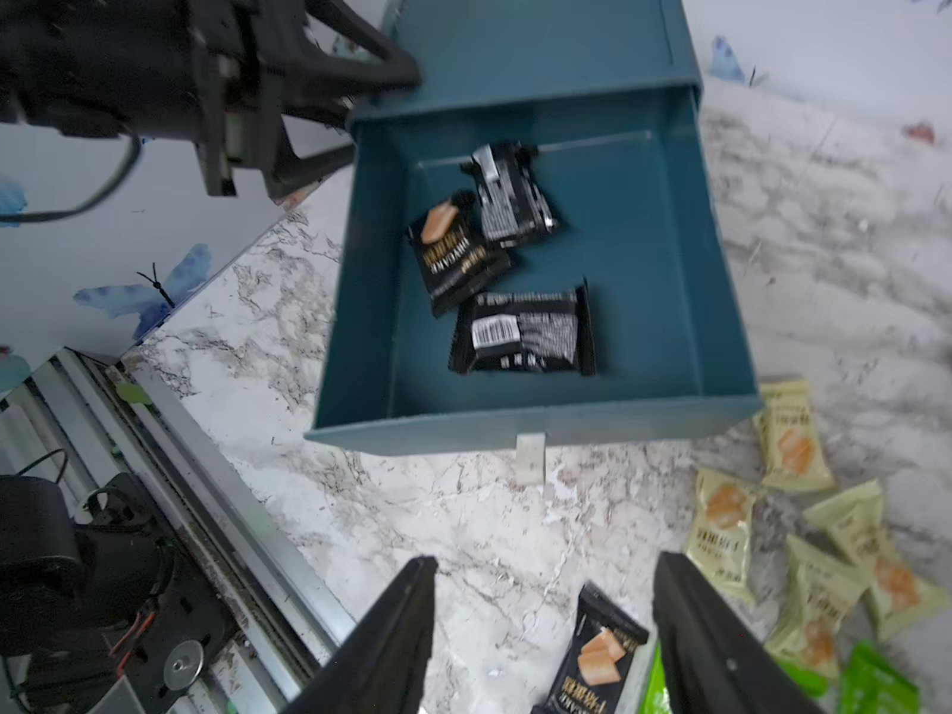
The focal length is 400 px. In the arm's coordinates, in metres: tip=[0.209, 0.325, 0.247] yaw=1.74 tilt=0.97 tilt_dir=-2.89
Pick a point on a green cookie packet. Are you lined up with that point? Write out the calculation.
Green cookie packet: pixel (876, 690)
Where the gripper would land if it went straight down: (572, 588)
Error right in the image ≈ 0.183 m
Error up in the image ≈ -0.050 m
Image right, in the arm's axes = (cos(yaw), sin(yaw)) = (cos(1.74), sin(1.74)) = (-0.168, 0.986)
Image up, in the arm's axes = (-sin(yaw), cos(yaw)) = (-0.986, -0.168)
Move = error right × image right + error up × image up = 0.183 × (-0.168, 0.986) + (-0.050) × (-0.986, -0.168) = (0.019, 0.189) m
Target = tip + move = (0.209, 0.325) + (0.019, 0.189) = (0.228, 0.514) m
Distance to move = √(0.019² + 0.189²) = 0.190 m
Lined up (within 0.02 m)? 0.190 ≥ 0.02, so no
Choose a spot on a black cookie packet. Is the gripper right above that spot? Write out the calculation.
Black cookie packet: pixel (519, 219)
Where the gripper would land if it went straight down: (572, 588)
Error right in the image ≈ -0.020 m
Error up in the image ≈ 0.181 m
Image right, in the arm's axes = (cos(yaw), sin(yaw)) = (cos(1.74), sin(1.74)) = (-0.168, 0.986)
Image up, in the arm's axes = (-sin(yaw), cos(yaw)) = (-0.986, -0.168)
Move = error right × image right + error up × image up = -0.020 × (-0.168, 0.986) + 0.181 × (-0.986, -0.168) = (-0.175, -0.050) m
Target = tip + move = (0.209, 0.325) + (-0.175, -0.050) = (0.034, 0.275) m
Distance to move = √((-0.175)² + (-0.050)²) = 0.182 m
Lined up (within 0.02 m)? 0.182 ≥ 0.02, so no
